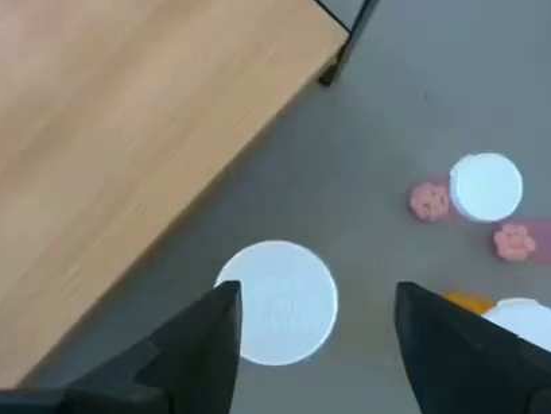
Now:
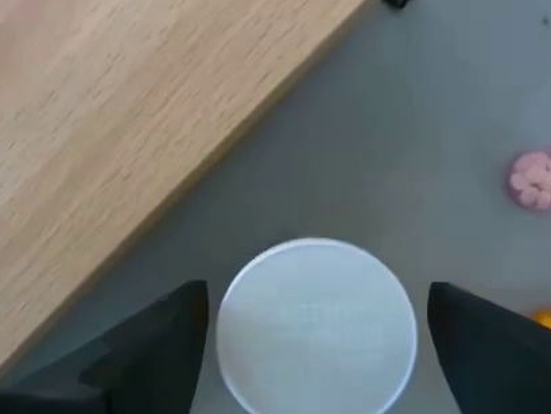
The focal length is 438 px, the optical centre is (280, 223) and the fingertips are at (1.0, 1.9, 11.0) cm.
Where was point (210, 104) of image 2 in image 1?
[200, 159]
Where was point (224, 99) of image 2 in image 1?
[210, 155]
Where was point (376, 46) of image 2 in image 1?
[314, 112]
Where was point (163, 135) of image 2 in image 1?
[168, 181]
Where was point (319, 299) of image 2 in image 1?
[277, 282]
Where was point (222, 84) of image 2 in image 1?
[209, 145]
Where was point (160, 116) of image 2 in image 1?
[166, 170]
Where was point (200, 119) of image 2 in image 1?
[193, 169]
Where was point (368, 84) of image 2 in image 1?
[309, 139]
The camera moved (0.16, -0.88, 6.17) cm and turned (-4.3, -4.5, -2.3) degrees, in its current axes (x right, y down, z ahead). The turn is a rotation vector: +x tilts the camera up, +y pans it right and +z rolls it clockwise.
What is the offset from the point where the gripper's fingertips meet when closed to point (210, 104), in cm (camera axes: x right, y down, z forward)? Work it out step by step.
Same point in image 1: (200, 159)
Lens distortion: small
Corrected for the turn = (200, 159) rotated by (4.3, 4.5, 2.3) degrees = (238, 123)
Parallax in x = 238 − 210 = 28 px
Pixels from centre = 238 − 280 = -42 px
Depth = (focal length × move right − pixels from centre × move ahead) ÷ parallax = (438 × 0.16 − (-42) × 6.17) ÷ 28 = (70.08 − (-259.14)) ÷ 28 = 329.22 ÷ 28 = 11.8 cm
Right of the camera = (x − centre x) × depth ÷ focal length = (210 − 280) × 11.8 ÷ 438 = -1.9 cm
Down from the camera = (y − centre y) × depth ÷ focal length = (104 − 223) × 11.8 ÷ 438 = -3.2 cm
Offset = (right, down, depth) − fingertips = (-1.9, -3.2, 11.8) − (1.0, 1.9, 11.0) = (-2.9, -5.1, 0.8) cm
Between the fingers? no
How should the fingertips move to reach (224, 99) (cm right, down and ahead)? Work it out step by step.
Same point in image 1: (210, 155)
Lens distortion: small
Corrected for the turn = (210, 155) rotated by (4.3, 4.5, 2.3) degrees = (248, 120)
Parallax in x = 248 − 224 = 24 px
Pixels from centre = 248 − 280 = -32 px
Depth = (focal length × move right − pixels from centre × move ahead) ÷ parallax = (438 × 0.16 − (-32) × 6.17) ÷ 24 = (70.08 − (-197.44)) ÷ 24 = 267.52 ÷ 24 = 11.1 cm
Right of the camera = (x − centre x) × depth ÷ focal length = (224 − 280) × 11.1 ÷ 438 = -1.4 cm
Down from the camera = (y − centre y) × depth ÷ focal length = (99 − 223) × 11.1 ÷ 438 = -3.1 cm
Offset = (right, down, depth) − fingertips = (-1.4, -3.1, 11.1) − (1.0, 1.9, 11.0) = (-2.4, -5.0, 0.1) cm
Between the fingers? no
